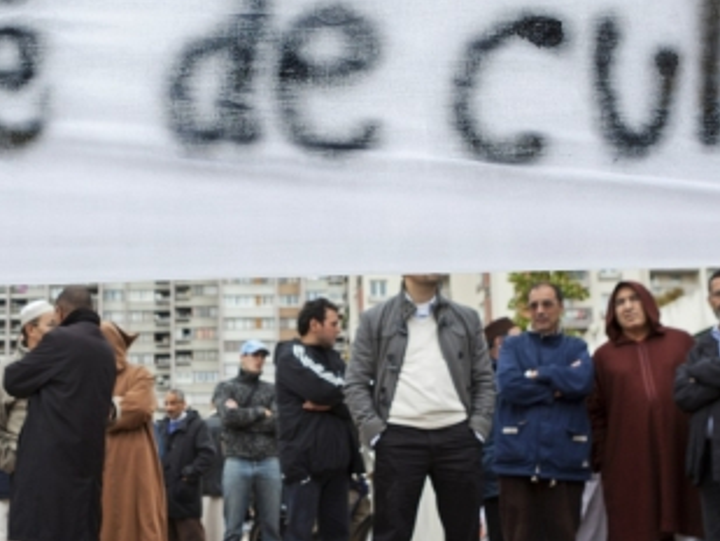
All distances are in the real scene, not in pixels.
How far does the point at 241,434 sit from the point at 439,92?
8.97m

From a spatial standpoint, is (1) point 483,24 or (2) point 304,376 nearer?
(1) point 483,24

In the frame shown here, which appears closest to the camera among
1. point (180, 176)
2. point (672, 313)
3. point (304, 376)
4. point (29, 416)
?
point (180, 176)

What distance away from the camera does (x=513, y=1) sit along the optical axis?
258cm

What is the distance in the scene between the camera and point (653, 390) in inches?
311

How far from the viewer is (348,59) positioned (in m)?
2.54

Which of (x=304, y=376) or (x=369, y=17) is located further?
(x=304, y=376)

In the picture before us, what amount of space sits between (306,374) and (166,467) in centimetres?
489

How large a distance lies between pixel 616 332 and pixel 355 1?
5.87 meters

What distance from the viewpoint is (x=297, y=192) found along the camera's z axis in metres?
2.47

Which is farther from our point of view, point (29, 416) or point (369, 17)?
point (29, 416)

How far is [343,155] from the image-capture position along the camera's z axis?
2490 mm

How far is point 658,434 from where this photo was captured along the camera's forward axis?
7.86 m

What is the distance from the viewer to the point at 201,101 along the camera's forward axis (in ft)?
8.23

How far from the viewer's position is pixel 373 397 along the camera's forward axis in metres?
6.72

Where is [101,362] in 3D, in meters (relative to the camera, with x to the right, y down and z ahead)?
(-1.27, 0.45, 6.88)

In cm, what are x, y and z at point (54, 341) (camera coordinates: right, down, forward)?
(-148, 34, 679)

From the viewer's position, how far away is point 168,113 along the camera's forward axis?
2.50m

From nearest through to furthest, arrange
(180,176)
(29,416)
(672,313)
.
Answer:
(180,176) → (29,416) → (672,313)

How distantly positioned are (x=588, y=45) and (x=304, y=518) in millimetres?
6980

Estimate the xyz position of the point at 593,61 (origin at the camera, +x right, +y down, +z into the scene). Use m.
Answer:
(0.41, -0.37, 2.56)

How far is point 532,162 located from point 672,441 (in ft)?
18.5

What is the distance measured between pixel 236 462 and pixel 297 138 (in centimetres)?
900
